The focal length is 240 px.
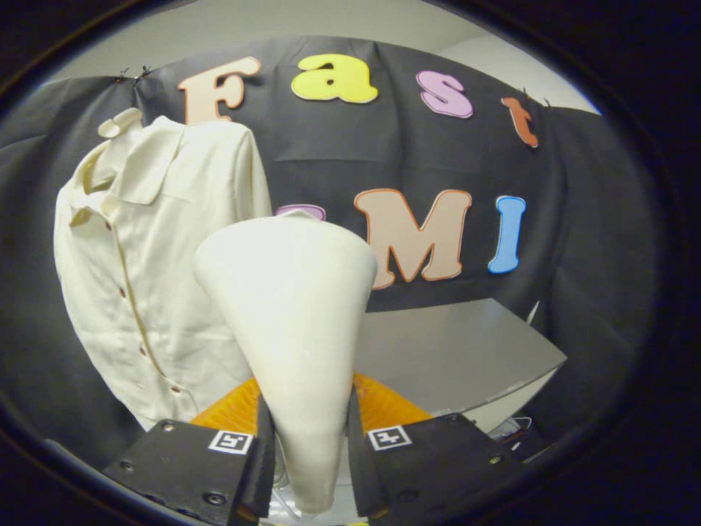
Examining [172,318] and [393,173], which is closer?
[172,318]

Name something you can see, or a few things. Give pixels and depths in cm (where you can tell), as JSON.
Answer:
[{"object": "black cloth wall", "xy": [585, 218]}, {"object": "grey tabletop", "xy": [460, 350], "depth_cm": 36.1}]

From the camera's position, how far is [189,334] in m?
0.21

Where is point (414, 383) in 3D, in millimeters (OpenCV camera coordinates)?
(100, 197, 290)

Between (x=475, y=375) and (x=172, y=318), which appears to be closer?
(x=172, y=318)

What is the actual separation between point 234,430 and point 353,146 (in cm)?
61.4

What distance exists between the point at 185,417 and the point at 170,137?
48.7 cm

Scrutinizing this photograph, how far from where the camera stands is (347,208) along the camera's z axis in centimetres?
56.9

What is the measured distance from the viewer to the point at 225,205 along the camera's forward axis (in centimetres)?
20.4

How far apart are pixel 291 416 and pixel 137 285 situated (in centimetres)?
25.7

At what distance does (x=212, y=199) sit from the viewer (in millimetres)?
199

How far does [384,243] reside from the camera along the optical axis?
0.61 metres

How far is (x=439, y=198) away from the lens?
58.6 cm

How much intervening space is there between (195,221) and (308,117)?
467 millimetres

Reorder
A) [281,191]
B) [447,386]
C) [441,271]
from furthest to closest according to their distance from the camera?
[441,271] → [281,191] → [447,386]

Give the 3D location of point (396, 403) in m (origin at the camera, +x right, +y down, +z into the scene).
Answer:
(0.027, 0.079, 0.096)

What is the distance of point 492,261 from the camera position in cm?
67.8

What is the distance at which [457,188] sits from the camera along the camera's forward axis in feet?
1.91
